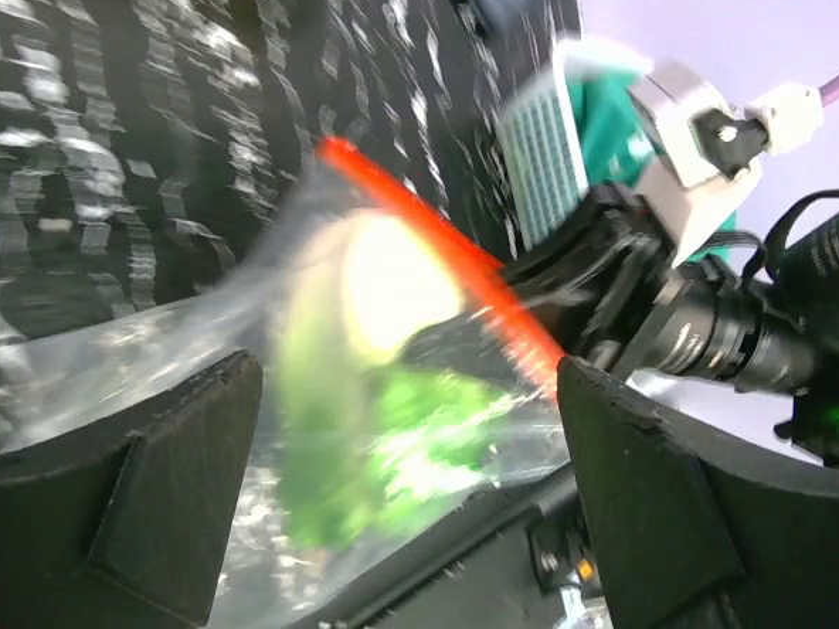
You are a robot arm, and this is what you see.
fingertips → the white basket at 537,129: 445mm
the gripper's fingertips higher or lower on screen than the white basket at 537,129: lower
